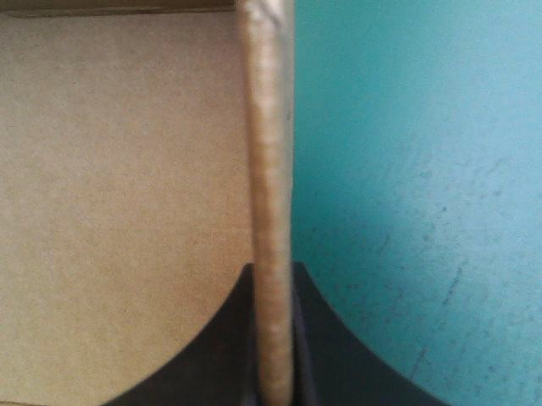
how far away is the surface at (306,252) from the camera in this shot
Spell it out.
=> thirty centimetres
What depth does the camera see the surface at (364,24) at? Spell it out.
=> thirty-three centimetres
Along the viewing direction, how far away is the surface at (507,223)? Spell it out.
=> twenty-six centimetres
Next: the surface at (303,52) or the surface at (391,255), which is closer to the camera?
=> the surface at (391,255)
From the surface at (364,24), how far is the surface at (423,14)? Spell it out.
=> four centimetres
Is the surface at (304,210) in excess of 10 centimetres from the lens? Reply YES or NO.
=> YES
Camera-to-surface at (423,14) range? Spell it out.
=> thirty-one centimetres
Compute the norm of the vector from the surface at (507,223) to the surface at (391,255). Spell it out.
=> seven centimetres
